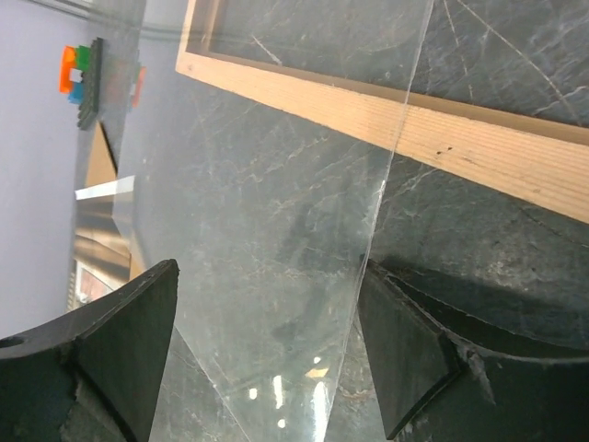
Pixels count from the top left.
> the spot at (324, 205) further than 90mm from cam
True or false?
true
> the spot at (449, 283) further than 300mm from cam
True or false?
false
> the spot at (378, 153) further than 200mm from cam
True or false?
false
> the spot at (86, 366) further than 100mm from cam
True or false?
false
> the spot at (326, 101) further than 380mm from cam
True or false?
false
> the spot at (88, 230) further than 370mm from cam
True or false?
true
